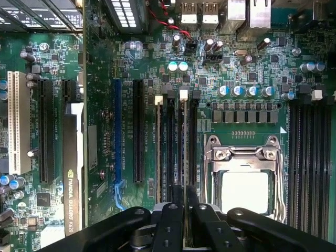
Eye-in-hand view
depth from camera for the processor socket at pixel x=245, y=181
185 mm.
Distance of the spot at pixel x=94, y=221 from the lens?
129 mm.
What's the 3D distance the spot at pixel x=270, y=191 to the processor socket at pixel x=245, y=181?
27 mm.
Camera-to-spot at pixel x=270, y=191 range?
188 mm.
